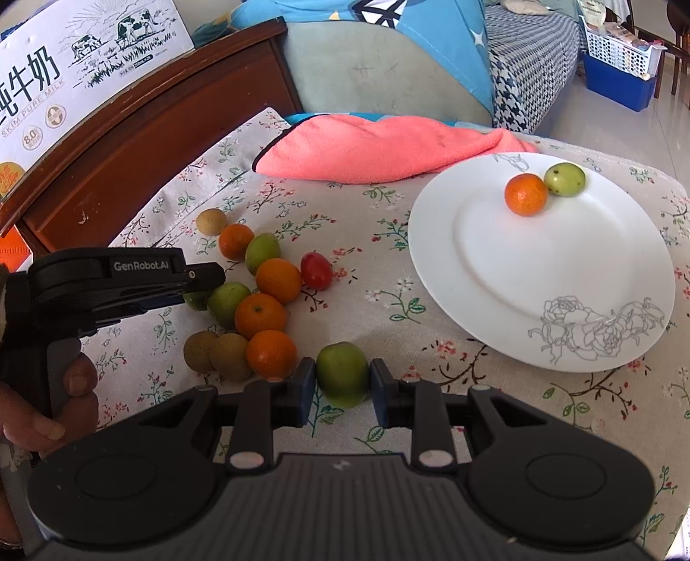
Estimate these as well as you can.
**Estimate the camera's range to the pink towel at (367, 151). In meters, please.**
0.282

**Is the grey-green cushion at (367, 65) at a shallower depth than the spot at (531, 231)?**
no

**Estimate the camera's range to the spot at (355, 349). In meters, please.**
0.139

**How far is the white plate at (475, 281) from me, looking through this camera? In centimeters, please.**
18.2

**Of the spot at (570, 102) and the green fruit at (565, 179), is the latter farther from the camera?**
no

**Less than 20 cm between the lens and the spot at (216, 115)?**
no

